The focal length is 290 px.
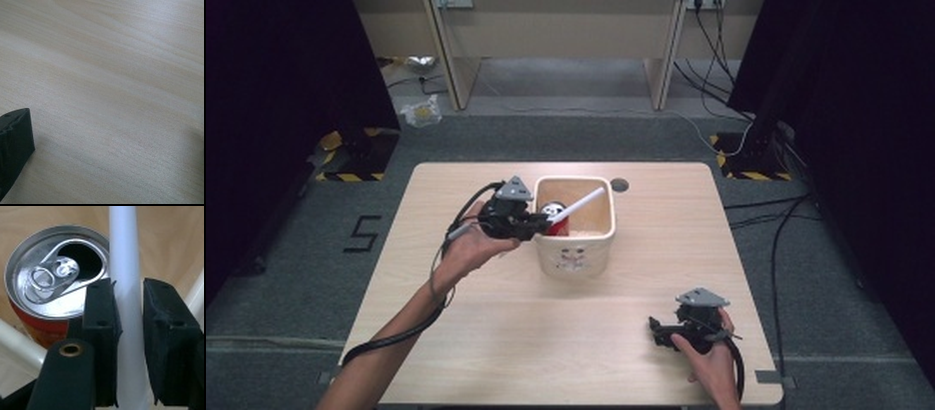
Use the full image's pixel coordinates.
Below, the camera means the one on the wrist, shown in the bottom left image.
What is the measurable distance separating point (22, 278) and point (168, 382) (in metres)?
0.086

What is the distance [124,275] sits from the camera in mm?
105

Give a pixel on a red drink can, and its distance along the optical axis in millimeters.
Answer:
[56, 280], 136 millimeters

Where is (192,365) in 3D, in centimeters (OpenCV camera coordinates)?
(2.4, 1.5, 7.8)

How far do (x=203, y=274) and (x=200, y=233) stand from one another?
0.085 metres

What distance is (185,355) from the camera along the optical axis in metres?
0.077

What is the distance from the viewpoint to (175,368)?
0.078 m

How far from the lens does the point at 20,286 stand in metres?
0.134

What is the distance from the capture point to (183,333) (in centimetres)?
7.5

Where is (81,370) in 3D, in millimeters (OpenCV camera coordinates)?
(-4, 13, 65)

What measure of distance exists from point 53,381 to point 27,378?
0.220 meters

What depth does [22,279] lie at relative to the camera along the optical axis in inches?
5.35

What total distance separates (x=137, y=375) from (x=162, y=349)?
16mm

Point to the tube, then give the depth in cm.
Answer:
[124,224], 11.8 cm

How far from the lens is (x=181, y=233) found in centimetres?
22.7

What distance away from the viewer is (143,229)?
9.84 inches

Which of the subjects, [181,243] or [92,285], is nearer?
[92,285]

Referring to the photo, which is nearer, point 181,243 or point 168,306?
point 168,306

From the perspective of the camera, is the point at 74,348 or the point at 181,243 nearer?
the point at 74,348
